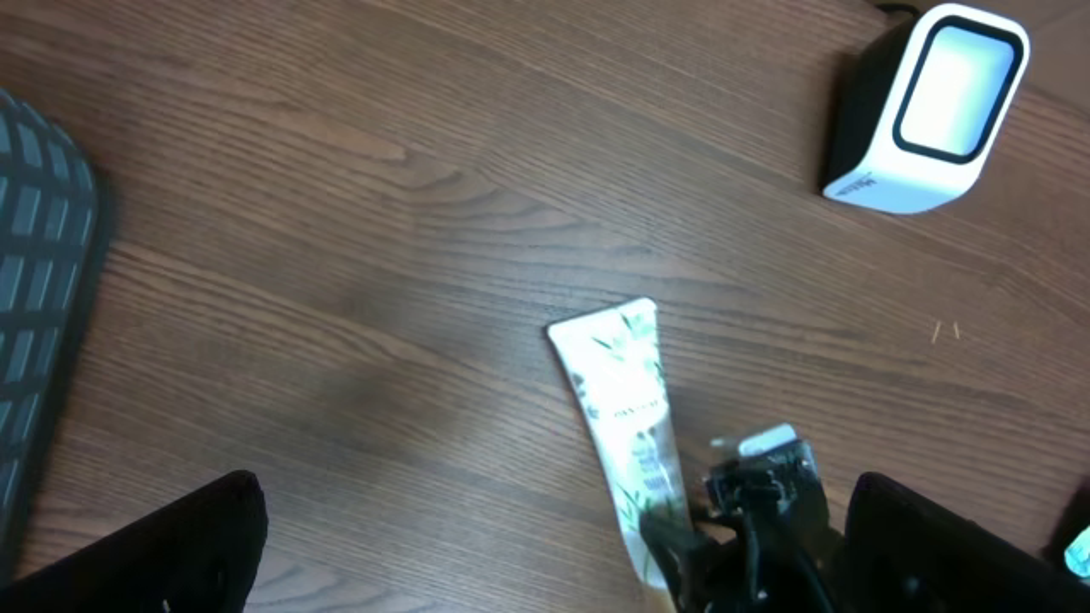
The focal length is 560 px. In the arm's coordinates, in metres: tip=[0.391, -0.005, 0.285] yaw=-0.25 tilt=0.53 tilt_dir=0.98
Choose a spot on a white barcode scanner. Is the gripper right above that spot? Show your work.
White barcode scanner: pixel (937, 77)
Going straight down, the gripper lands at: (461, 372)
Offset right in the image ~ 0.300 m
Offset up in the image ~ 0.198 m
Image right, in the arm's axes = (cos(yaw), sin(yaw)) = (cos(-0.25), sin(-0.25)) = (0.969, -0.247)
Image up, in the arm's axes = (-sin(yaw), cos(yaw)) = (0.247, 0.969)
Move = offset right * image right + offset up * image up = 0.300 * (0.969, -0.247) + 0.198 * (0.247, 0.969) = (0.340, 0.118) m
Goal = tip + move = (0.391, -0.005) + (0.340, 0.118) = (0.731, 0.113) m
Distance to move = sqrt(0.340**2 + 0.118**2) = 0.360 m
Lined up (within 0.02 m)? 0.360 >= 0.02, so no
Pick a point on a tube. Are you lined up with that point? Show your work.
Tube: pixel (607, 341)
Going straight down, the gripper lands at: (461, 372)
Offset right in the image ~ 0.099 m
Offset up in the image ~ 0.022 m
Image right, in the arm's axes = (cos(yaw), sin(yaw)) = (cos(-0.25), sin(-0.25)) = (0.969, -0.247)
Image up, in the arm's axes = (-sin(yaw), cos(yaw)) = (0.247, 0.969)
Move = offset right * image right + offset up * image up = 0.099 * (0.969, -0.247) + 0.022 * (0.247, 0.969) = (0.101, -0.003) m
Goal = tip + move = (0.391, -0.005) + (0.101, -0.003) = (0.492, -0.008) m
Distance to move = sqrt(0.101**2 + (-0.003)**2) = 0.101 m
Lined up (within 0.02 m)? 0.101 >= 0.02, so no
